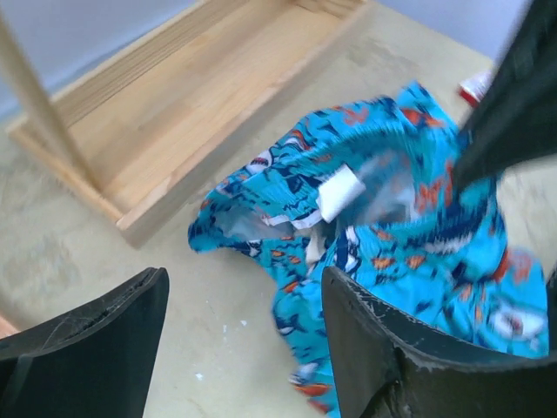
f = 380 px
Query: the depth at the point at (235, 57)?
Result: 626 mm from the camera.
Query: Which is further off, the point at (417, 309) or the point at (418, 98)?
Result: The point at (417, 309) is deeper.
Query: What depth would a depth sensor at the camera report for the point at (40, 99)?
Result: The depth is 332 mm.
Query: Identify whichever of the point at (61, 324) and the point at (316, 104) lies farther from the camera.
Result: The point at (316, 104) is the more distant one.
